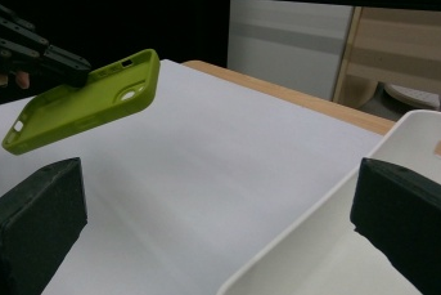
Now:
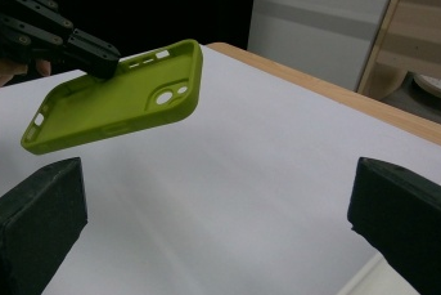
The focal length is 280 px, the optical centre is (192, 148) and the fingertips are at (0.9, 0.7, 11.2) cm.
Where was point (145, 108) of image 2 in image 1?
[112, 104]
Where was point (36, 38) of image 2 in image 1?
[16, 51]
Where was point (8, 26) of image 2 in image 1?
out of view
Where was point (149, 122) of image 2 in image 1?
[114, 114]
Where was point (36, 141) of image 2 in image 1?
[16, 141]
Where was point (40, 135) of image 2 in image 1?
[20, 138]
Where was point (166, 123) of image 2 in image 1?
[129, 114]
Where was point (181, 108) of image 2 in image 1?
[141, 99]
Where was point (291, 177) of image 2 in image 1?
[259, 172]
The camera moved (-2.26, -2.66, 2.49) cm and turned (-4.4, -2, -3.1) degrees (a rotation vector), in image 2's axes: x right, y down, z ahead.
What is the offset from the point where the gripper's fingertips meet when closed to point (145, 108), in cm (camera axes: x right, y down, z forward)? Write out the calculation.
Match in image 1: (112, 104)
Lens distortion: small
With the camera's turn undone = (112, 104) rotated by (4.4, 2, 3.1) degrees = (124, 78)
Parallax in y = 78 - 108 = -30 px
Pixels from centre = 78 - 148 = -70 px
Depth = (focal length * move down - pixels from centre * move ahead) / parallax = (280 * (-2.66) - (-70) * 2.49) / (-30) = (-744.8 - (-174.3)) / (-30) = -570.5 / (-30) = 19.0 cm
Right of the camera = (x - centre x) * depth / focal length = (145 - 192) * 19.0 / 280 = -3.2 cm
Down from the camera = (y - centre y) * depth / focal length = (108 - 148) * 19.0 / 280 = -2.7 cm
From the fingertips = (right, down, depth) - fingertips = (-3.2, -2.7, 19.0) - (0.9, 0.7, 11.2) = (-4.1, -3.4, 7.8) cm
If I closed now, would that point be between the fingertips? no
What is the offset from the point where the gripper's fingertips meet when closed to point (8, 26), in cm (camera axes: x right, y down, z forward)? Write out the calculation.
Match in image 1: out of view, so can't triangulate
Estimated depth: about 19.3 cm
Right of the camera = (x - centre x) * depth / focal length = (8 - 192) * 19.3 / 280 = -12.7 cm
Down from the camera = (y - centre y) * depth / focal length = (26 - 148) * 19.3 / 280 = -8.4 cm
From the fingertips = (right, down, depth) - fingertips = (-12.7, -8.4, 19.3) - (0.9, 0.7, 11.2) = (-13.6, -9.1, 8.1) cm
If I closed now, would that point be between the fingertips? no
